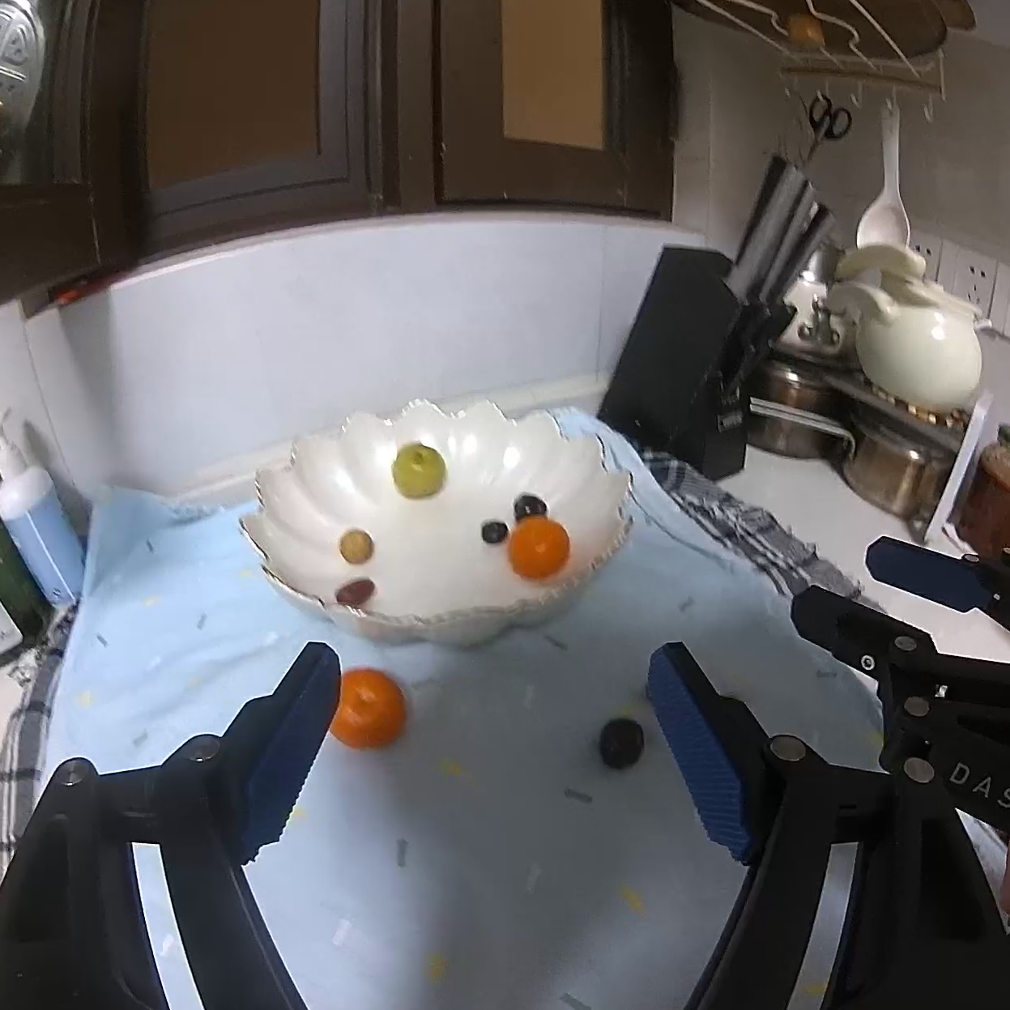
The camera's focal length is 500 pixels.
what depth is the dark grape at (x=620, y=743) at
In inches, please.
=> 9.3 inches
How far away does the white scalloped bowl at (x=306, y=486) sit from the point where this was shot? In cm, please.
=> 40.3 centimeters
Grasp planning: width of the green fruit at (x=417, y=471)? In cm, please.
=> 4.8 centimeters
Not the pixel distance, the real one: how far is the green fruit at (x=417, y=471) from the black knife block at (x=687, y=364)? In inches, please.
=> 10.7 inches
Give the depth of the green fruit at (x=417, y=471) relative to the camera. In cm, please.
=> 42.5 centimeters
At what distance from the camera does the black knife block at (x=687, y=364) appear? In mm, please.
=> 436 millimeters
